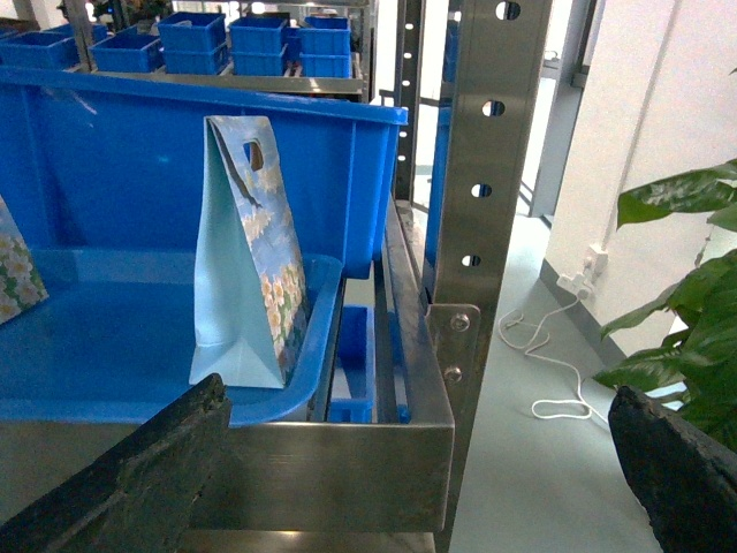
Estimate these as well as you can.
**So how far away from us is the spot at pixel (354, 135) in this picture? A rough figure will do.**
42 cm

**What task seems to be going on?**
Picking bags from a blue bin

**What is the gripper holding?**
The gripper isn't holding anything.

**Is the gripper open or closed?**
Open

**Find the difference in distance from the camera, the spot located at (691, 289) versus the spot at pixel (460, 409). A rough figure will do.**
49 cm

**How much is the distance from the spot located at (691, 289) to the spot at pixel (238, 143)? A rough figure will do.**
92 cm

